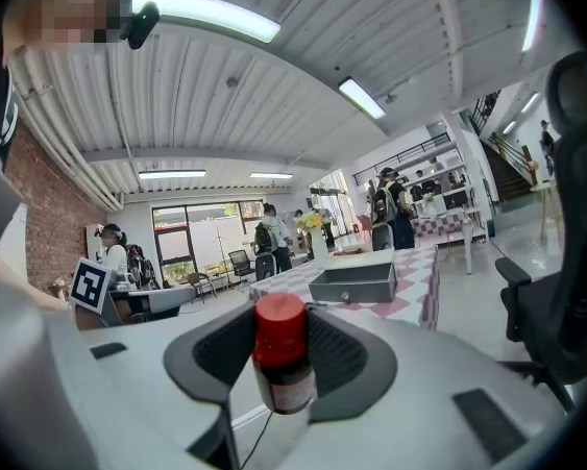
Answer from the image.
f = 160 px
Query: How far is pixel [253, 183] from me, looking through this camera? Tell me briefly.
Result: 481 centimetres.
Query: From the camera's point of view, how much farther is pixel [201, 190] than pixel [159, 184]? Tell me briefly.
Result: Looks like 103 centimetres.
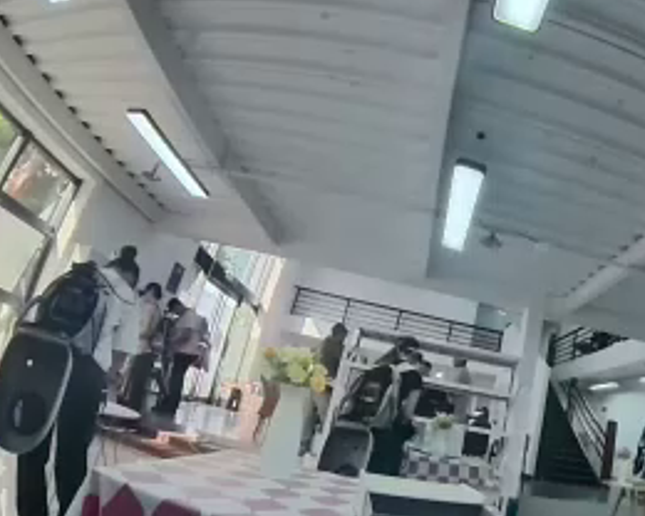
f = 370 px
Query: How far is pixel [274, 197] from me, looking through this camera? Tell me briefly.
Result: 449 centimetres.
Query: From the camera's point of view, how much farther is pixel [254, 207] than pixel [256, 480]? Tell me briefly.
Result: Looks like 365 centimetres.
